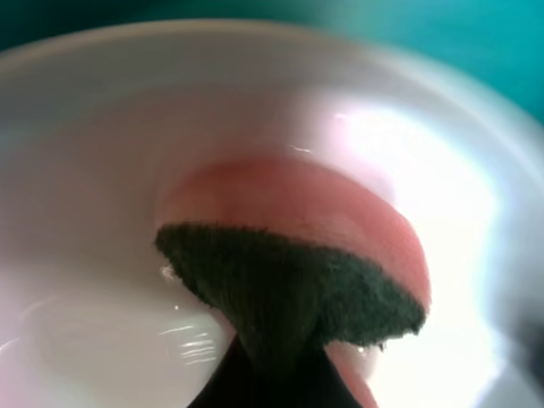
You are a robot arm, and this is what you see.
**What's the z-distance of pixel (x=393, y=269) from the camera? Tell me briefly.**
Looks like 95 millimetres.

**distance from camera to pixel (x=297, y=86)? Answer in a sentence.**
It's about 81 millimetres away.

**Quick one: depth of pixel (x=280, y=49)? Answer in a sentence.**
It's 77 millimetres away.

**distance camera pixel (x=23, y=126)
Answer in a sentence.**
The camera is 80 millimetres from pixel (x=23, y=126).

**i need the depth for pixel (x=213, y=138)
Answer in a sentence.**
The camera is 86 millimetres from pixel (x=213, y=138).

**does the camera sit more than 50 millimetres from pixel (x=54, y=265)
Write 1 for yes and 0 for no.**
1

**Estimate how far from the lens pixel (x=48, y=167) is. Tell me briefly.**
Estimated at 85 millimetres.

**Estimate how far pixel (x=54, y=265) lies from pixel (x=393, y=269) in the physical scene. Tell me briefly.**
Roughly 89 millimetres in a straight line.

